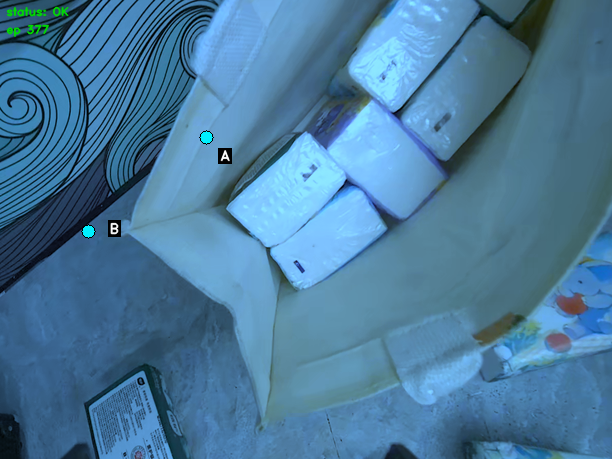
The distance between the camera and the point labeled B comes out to 54 centimetres.
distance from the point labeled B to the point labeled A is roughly 47 centimetres
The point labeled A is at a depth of 20 centimetres.
